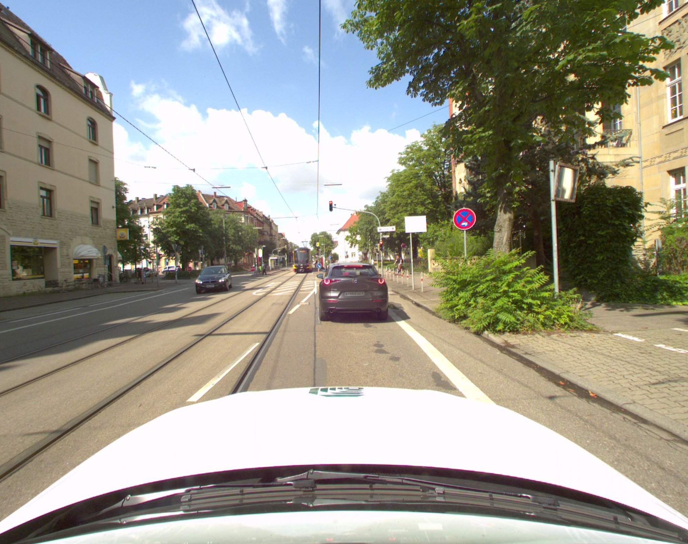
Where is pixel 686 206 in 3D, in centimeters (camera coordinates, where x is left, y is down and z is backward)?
(-1190, -227, -1211)

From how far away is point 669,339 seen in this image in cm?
565

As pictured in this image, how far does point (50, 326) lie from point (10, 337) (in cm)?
151

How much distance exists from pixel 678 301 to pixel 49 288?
31384 mm

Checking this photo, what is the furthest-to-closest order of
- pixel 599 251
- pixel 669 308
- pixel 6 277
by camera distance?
pixel 6 277
pixel 599 251
pixel 669 308

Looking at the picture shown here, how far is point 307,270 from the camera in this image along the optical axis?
45362 mm

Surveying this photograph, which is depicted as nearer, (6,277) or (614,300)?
(614,300)

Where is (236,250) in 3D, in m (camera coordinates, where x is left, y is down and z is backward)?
(21.47, -4.21, -65.67)

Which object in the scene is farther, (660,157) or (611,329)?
(660,157)

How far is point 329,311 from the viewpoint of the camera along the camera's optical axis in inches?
347

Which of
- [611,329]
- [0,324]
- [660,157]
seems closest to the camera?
[611,329]

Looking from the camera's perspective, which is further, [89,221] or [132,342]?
[89,221]

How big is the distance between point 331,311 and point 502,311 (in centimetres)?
373

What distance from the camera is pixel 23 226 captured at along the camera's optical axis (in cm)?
2010

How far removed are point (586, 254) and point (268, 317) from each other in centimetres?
889

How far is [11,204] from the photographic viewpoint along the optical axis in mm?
19352

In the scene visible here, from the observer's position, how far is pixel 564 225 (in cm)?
997

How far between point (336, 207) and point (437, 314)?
65.1 feet

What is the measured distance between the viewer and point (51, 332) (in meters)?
8.55

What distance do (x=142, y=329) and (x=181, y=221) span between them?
137 feet

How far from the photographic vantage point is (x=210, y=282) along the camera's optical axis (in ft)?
63.4

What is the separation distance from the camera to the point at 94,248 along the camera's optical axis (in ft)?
84.2

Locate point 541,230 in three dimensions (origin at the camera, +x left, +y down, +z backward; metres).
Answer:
(-7.70, -1.63, -13.43)
